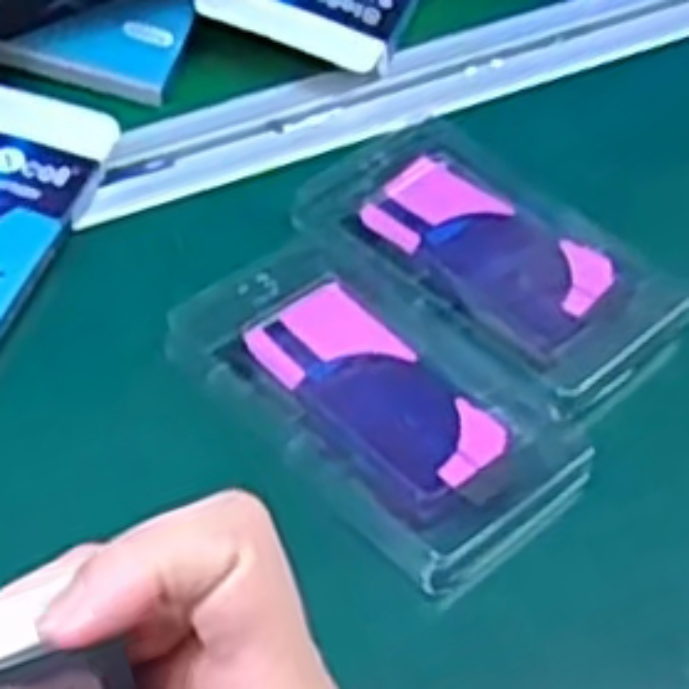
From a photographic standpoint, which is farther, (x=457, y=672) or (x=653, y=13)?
(x=653, y=13)

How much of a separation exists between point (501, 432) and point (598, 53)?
21.0cm

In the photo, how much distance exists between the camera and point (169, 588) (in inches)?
10.70

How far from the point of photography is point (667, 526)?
1.546 feet

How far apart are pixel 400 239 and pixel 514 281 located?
4.4 cm

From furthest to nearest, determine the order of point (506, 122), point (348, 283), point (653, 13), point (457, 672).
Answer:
point (653, 13) > point (506, 122) > point (348, 283) > point (457, 672)

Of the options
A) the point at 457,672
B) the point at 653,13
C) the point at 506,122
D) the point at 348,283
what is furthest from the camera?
the point at 653,13

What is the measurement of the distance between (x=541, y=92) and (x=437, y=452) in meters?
0.185

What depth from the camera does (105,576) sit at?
272 mm

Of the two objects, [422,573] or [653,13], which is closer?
[422,573]

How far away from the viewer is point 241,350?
48.8 cm

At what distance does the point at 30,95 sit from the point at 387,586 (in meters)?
0.236

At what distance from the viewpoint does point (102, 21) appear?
588mm

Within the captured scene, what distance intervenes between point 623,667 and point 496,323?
0.130 m

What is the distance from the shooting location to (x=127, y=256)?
51.1cm

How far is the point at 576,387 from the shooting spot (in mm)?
493

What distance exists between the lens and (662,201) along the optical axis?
559mm

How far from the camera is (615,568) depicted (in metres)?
0.461

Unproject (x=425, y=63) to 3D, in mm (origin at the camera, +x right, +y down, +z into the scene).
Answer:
(34, -120, 636)

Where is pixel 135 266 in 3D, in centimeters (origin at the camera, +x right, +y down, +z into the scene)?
(-7.3, -2.7, 51.0)

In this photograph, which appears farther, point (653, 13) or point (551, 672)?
point (653, 13)

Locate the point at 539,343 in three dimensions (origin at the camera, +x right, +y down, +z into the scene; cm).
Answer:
(6.6, 0.0, 50.6)

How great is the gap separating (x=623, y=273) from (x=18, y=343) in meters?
0.211
